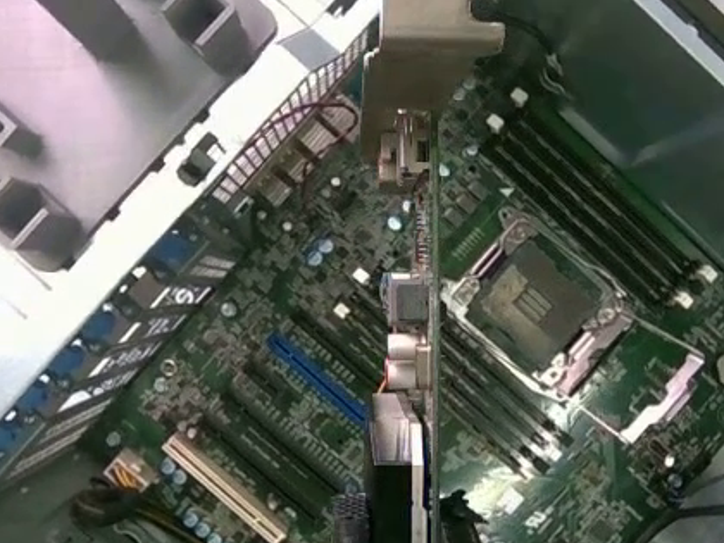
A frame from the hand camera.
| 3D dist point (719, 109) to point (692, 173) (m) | 0.078 |
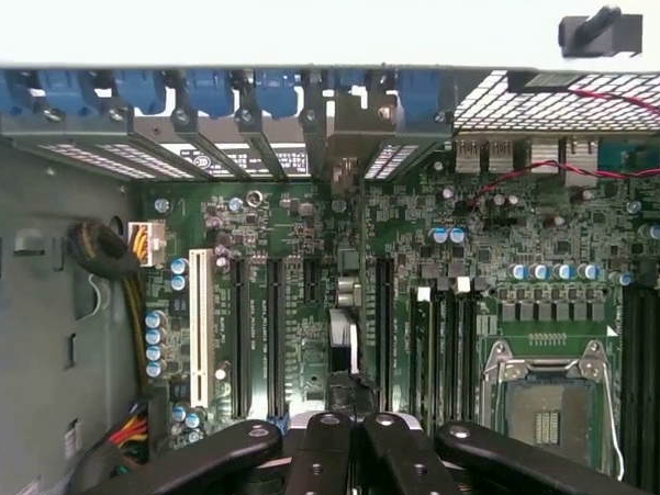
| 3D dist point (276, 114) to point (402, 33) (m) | 0.048 |
